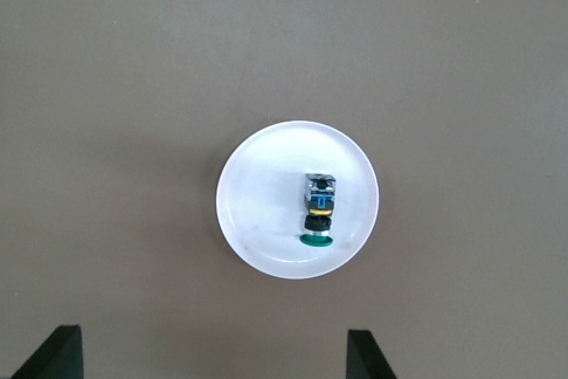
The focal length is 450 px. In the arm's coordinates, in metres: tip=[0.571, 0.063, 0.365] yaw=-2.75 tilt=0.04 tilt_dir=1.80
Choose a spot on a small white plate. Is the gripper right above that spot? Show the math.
Small white plate: pixel (262, 179)
Spot straight below the gripper: (237, 177)
Error right in the image ≈ 0.029 m
Error up in the image ≈ -0.003 m
Image right, in the arm's axes = (cos(yaw), sin(yaw)) = (cos(-2.75), sin(-2.75)) = (-0.924, -0.382)
Image up, in the arm's axes = (-sin(yaw), cos(yaw)) = (0.382, -0.924)
Move = error right × image right + error up × image up = 0.029 × (-0.924, -0.382) + (-0.003) × (0.382, -0.924) = (-0.028, -0.008) m
Goal = tip + move = (0.571, 0.063) + (-0.028, -0.008) = (0.543, 0.055) m
Distance to move = √((-0.028)² + (-0.008)²) = 0.029 m
Lined up (within 0.02 m)? 0.029 ≥ 0.02, so no
